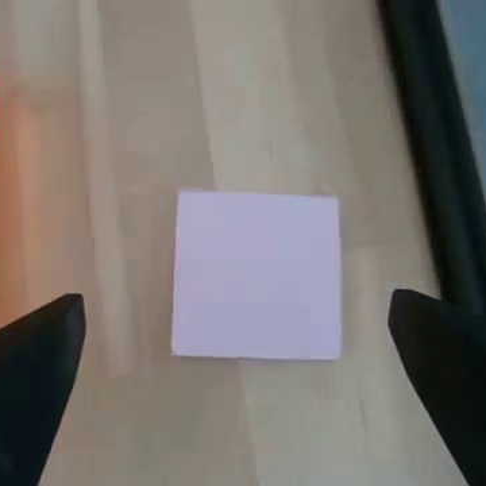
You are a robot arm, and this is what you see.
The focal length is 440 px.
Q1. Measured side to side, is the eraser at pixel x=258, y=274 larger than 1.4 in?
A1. yes

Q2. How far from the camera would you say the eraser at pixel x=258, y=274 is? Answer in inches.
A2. 8.1 in

